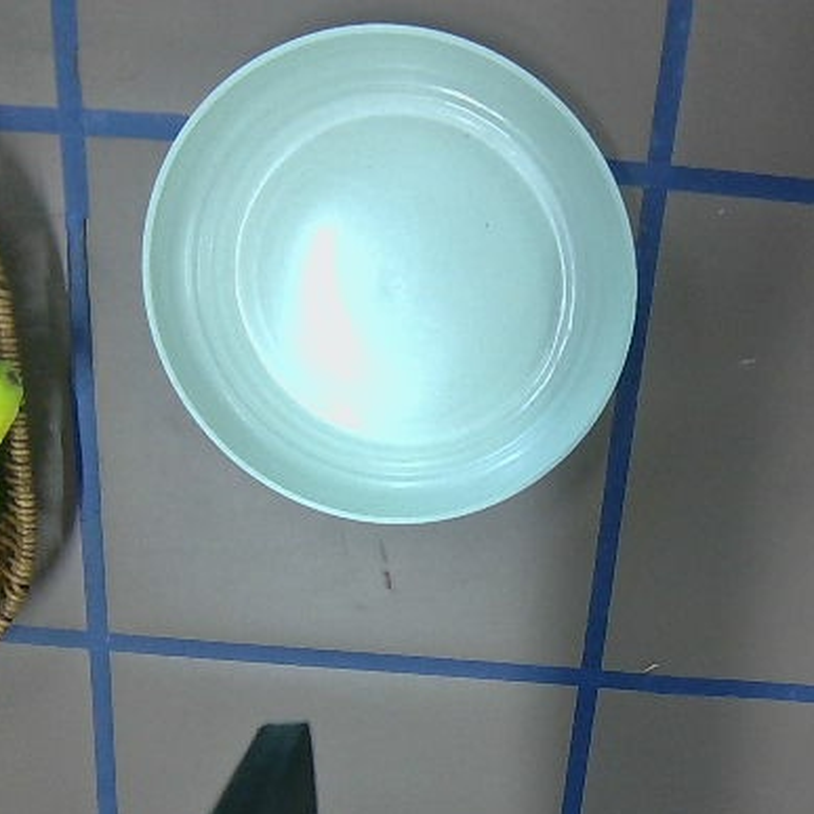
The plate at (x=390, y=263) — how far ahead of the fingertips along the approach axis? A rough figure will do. 27 cm
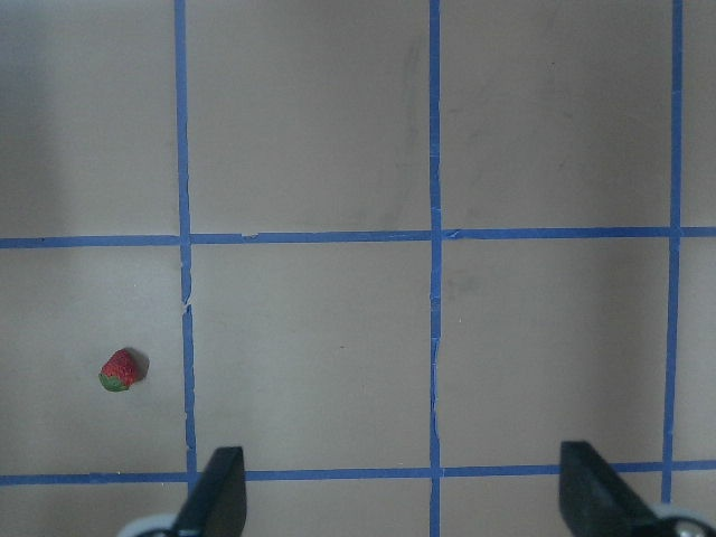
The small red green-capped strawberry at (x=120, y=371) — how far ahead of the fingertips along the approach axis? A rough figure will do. 32 cm
